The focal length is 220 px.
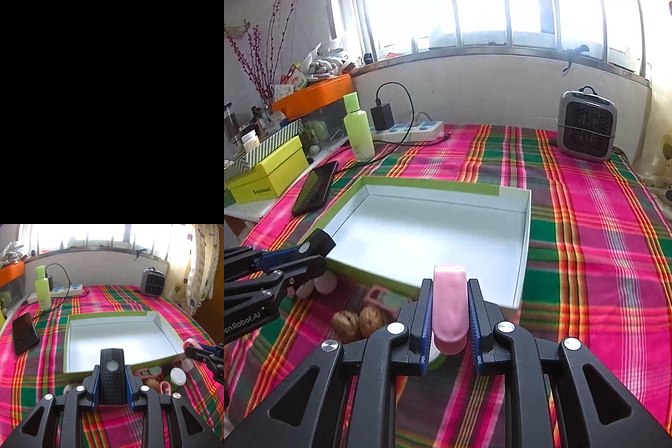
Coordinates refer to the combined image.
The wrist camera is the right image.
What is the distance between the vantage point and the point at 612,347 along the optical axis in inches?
4.96

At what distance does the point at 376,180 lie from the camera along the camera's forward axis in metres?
0.303

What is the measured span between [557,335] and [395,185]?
0.268 metres

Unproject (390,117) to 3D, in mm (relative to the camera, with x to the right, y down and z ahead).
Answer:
(-148, -274, 501)

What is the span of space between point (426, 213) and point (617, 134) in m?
0.630

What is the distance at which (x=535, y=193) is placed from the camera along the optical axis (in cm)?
28.8

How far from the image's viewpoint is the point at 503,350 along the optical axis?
6.8 centimetres

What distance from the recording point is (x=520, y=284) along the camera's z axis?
0.514 feet

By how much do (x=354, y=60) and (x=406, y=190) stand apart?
58.1cm

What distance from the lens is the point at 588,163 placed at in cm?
35.0

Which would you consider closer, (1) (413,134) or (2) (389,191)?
(2) (389,191)

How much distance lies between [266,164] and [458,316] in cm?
51.3

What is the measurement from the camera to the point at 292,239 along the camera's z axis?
0.912 feet

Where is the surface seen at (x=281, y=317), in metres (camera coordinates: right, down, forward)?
(-0.195, 0.107, 0.180)

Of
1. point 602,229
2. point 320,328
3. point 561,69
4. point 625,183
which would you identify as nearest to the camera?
point 320,328

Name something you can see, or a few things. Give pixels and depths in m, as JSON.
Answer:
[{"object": "walnuts", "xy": [359, 321], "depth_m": 0.157}]

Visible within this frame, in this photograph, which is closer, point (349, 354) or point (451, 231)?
point (349, 354)

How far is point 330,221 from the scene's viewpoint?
26.0 cm
